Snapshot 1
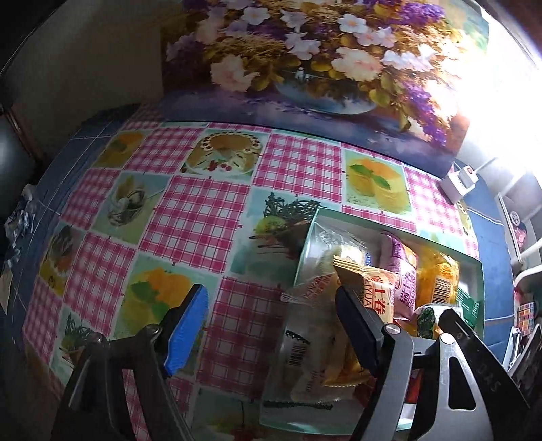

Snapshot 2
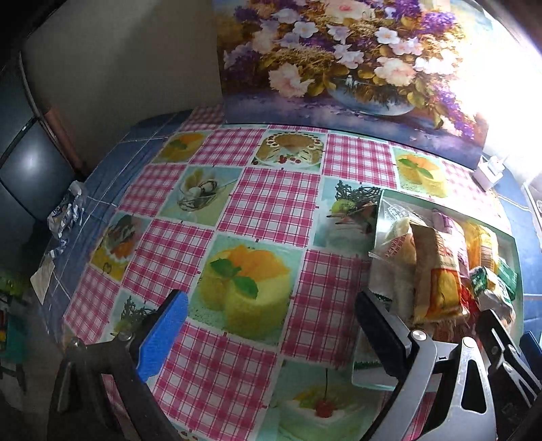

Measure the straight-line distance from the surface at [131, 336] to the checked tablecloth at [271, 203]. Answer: 24.7 cm
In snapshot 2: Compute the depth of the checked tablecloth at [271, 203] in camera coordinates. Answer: 28.8 cm
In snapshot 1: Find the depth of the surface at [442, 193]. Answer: 29.0 cm
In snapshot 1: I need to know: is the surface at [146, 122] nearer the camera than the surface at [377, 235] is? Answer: no
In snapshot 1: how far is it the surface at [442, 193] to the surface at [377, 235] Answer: 22.2 cm
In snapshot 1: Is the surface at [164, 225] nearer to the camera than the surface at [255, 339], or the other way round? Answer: the surface at [255, 339]
